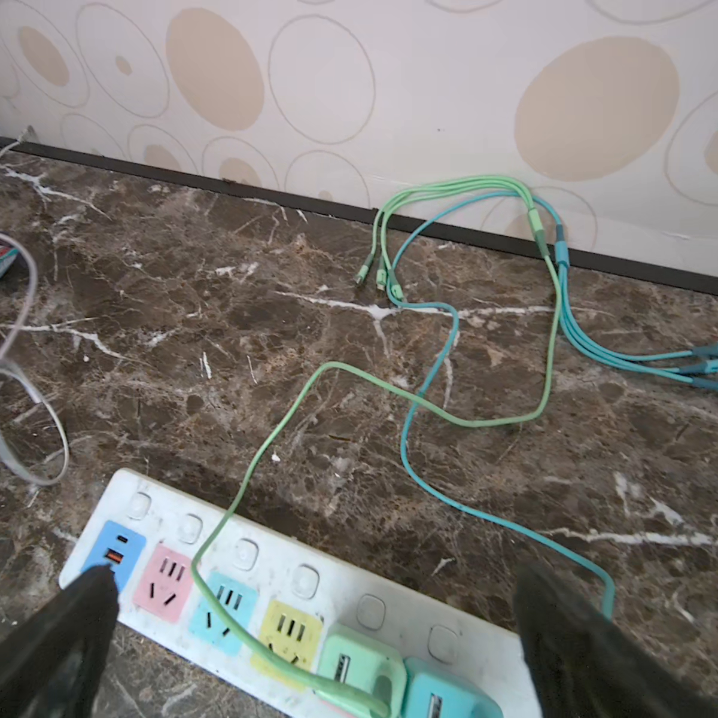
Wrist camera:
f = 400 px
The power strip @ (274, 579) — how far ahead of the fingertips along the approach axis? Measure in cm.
10
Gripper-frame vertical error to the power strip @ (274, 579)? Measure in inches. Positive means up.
-6
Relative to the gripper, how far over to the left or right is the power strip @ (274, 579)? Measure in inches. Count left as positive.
1
